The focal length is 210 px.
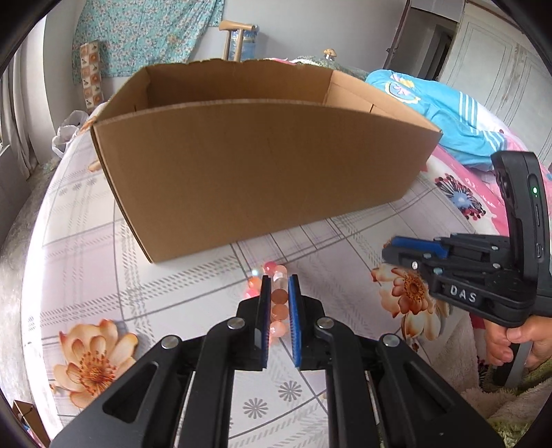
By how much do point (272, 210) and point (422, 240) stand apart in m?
0.14

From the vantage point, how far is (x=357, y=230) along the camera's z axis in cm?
20.4

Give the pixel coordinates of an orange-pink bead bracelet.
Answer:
[278, 297]

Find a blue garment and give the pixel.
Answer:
(449, 110)

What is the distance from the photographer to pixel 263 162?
113 millimetres

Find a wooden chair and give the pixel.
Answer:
(239, 26)

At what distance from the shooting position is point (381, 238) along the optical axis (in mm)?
203

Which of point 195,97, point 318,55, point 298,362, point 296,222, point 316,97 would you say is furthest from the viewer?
point 318,55

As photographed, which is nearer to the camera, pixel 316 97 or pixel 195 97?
pixel 195 97

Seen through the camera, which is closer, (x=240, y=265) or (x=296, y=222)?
(x=240, y=265)

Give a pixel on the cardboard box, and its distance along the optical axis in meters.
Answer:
(255, 172), 0.117 meters

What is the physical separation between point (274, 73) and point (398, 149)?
0.724ft

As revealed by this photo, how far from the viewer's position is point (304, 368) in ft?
0.21

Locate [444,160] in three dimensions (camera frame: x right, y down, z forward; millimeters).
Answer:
(401, -172, 364)

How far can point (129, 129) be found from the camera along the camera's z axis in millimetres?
65

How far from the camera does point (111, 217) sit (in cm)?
16.1

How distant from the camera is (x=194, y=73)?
0.20 m

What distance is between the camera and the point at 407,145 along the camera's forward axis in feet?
0.50

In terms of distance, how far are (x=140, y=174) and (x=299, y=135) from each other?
8.5 cm

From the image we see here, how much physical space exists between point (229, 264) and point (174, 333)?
2.64 inches

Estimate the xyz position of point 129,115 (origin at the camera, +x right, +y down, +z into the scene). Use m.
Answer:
(-0.060, -0.048, 0.061)
